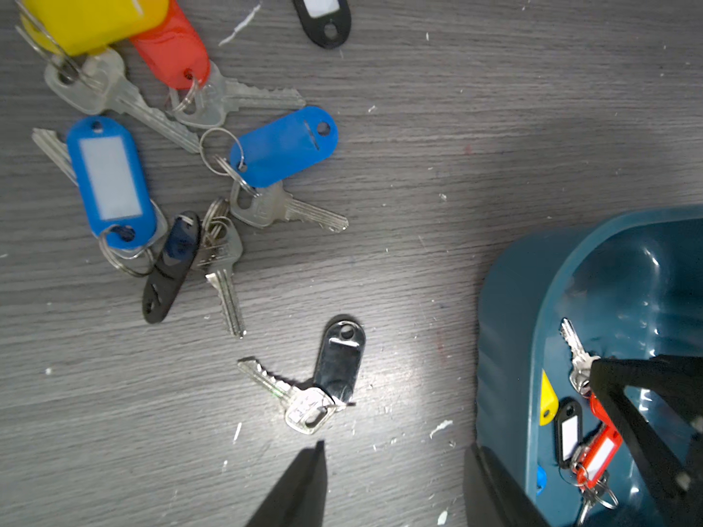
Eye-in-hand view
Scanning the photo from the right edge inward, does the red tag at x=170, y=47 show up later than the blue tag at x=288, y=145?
yes
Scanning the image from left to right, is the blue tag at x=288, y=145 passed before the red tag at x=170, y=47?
no
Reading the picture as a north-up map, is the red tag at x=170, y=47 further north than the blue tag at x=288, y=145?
yes
